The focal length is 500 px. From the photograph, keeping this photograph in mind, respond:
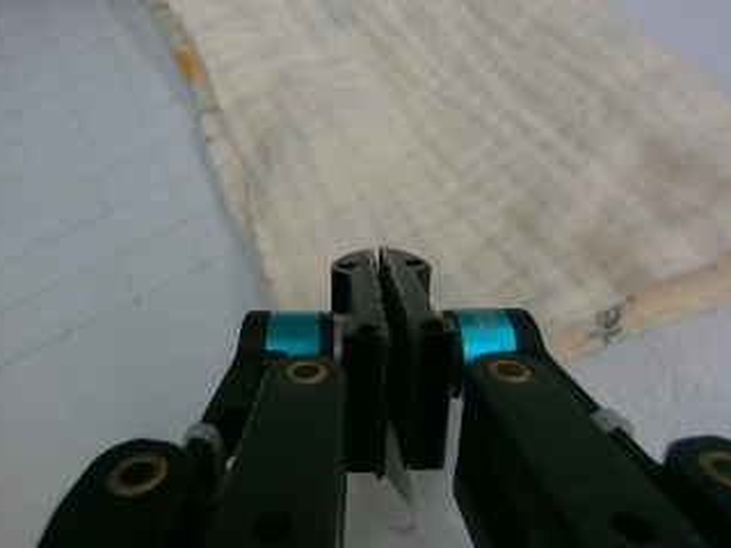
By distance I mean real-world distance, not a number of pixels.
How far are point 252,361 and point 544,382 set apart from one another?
0.044 m

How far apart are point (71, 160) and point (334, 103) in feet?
0.346

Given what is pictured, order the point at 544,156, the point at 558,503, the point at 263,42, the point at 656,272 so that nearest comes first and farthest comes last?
the point at 558,503 → the point at 656,272 → the point at 544,156 → the point at 263,42

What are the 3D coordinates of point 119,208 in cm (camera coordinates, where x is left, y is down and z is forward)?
(8.9, -2.4, 17.3)

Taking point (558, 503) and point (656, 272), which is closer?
point (558, 503)

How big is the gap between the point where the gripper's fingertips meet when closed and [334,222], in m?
0.057

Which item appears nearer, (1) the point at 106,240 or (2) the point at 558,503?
(2) the point at 558,503

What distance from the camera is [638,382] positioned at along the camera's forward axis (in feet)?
0.434

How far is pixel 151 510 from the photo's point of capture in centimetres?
4.7

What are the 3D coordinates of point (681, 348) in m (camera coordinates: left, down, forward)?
(-0.082, 0.019, 0.136)

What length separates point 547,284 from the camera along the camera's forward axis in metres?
0.147

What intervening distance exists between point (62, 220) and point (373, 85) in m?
0.127

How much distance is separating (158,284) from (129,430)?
0.046m

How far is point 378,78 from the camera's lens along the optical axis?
19.3 centimetres

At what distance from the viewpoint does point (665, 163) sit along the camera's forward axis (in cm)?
16.4

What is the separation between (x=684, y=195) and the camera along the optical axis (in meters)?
0.158

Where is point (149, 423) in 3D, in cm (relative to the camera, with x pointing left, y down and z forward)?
(6.1, 4.2, 13.5)

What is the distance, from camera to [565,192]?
0.161m

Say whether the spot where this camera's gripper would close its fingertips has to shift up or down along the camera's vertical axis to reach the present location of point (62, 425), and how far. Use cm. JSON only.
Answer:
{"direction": "down", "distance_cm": 3.6}

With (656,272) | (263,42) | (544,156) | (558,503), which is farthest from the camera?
(263,42)

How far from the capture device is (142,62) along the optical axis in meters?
0.209

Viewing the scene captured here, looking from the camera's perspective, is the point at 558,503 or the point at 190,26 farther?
the point at 190,26

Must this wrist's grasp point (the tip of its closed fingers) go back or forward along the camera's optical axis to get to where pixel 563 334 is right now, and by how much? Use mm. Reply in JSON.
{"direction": "forward", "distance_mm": 27}

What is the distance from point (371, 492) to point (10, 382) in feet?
0.387

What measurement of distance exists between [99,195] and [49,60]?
0.093m

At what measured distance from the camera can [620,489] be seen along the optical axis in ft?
0.166

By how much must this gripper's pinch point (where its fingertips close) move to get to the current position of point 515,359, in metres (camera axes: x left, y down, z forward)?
(-0.022, 0.004, -0.039)
